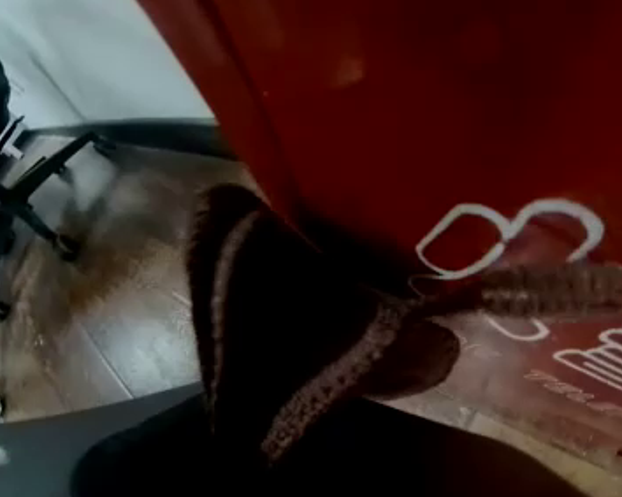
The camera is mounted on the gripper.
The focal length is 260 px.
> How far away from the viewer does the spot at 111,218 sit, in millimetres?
461 mm
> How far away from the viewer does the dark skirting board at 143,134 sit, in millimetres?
515 mm
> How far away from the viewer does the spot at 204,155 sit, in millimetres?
477 mm
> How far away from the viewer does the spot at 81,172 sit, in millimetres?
620 mm
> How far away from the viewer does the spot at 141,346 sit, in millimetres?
307 mm
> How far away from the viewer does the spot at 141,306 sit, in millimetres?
339 mm
